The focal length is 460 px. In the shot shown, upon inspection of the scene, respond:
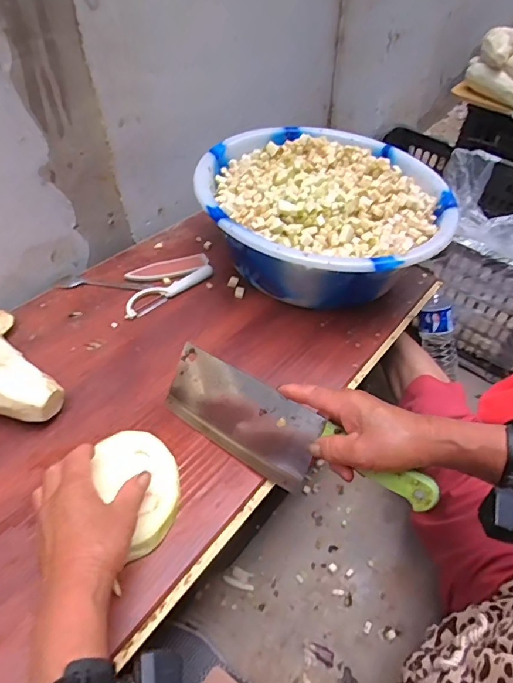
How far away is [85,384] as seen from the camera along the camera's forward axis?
20.67 inches

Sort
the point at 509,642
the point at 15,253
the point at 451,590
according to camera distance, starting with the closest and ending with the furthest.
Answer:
the point at 509,642 → the point at 451,590 → the point at 15,253

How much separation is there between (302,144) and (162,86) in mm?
228

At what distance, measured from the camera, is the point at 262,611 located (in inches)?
25.34

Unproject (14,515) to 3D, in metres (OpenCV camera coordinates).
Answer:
(-0.218, 0.156, 0.435)

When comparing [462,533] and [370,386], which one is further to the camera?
[370,386]

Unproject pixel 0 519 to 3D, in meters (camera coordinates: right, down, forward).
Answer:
(-0.229, 0.158, 0.433)

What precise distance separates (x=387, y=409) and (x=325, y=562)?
39.0 centimetres

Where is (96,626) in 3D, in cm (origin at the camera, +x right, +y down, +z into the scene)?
(-10.0, 17.7, 30.7)

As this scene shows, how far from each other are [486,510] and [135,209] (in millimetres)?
616

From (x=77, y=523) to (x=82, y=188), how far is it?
456 millimetres

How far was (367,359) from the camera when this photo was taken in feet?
1.936

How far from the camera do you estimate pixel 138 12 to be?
0.575 meters

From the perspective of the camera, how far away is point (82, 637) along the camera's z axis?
0.298m

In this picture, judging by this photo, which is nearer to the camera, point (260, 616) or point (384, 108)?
point (260, 616)

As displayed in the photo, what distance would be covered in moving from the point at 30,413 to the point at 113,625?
204mm

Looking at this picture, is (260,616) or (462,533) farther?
(260,616)

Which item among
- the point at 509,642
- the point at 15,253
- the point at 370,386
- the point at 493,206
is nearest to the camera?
the point at 509,642

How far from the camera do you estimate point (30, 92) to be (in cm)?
50.7

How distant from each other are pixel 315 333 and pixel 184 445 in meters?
0.230

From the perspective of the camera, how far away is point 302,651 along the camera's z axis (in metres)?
0.617

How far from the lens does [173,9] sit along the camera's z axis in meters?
0.632

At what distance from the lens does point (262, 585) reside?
2.177ft
